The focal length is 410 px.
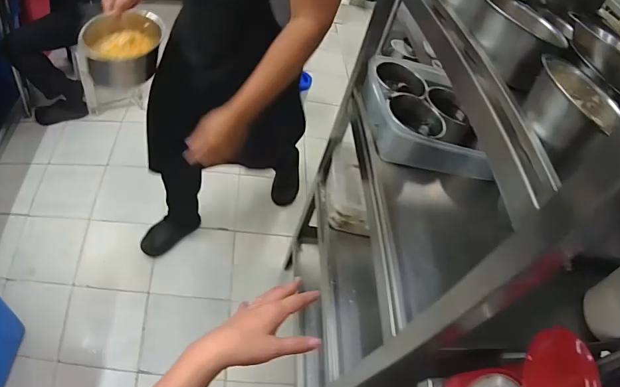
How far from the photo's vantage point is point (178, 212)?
1.408 m

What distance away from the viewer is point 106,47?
0.836 meters

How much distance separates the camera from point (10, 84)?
4.810 feet

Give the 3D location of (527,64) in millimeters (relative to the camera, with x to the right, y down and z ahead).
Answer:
(267, -169, 435)

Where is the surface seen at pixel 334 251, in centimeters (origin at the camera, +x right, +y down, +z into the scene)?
(6.0, 14.3, 100.5)

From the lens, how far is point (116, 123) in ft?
5.879

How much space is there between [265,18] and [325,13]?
17.5 cm

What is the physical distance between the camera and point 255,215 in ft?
5.304

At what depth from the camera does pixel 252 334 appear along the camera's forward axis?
37.9 centimetres

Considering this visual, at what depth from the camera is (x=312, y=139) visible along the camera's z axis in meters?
1.901

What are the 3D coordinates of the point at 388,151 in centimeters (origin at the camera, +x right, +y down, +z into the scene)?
(14.9, -8.2, 76.5)

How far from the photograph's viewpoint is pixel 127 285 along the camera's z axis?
133.4 centimetres

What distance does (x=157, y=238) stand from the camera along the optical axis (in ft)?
4.616
